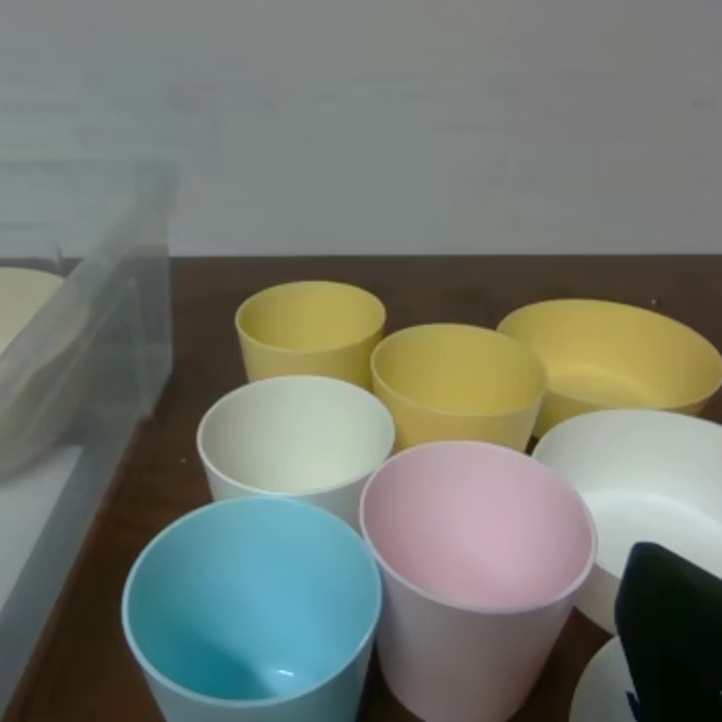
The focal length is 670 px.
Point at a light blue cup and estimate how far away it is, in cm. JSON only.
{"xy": [255, 578], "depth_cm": 24.4}
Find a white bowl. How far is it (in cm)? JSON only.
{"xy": [687, 487], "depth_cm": 32.2}
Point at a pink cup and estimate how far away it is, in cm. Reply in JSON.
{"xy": [480, 536], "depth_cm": 26.1}
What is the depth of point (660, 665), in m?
0.088
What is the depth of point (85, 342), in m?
0.287
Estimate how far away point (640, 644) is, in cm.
9.2
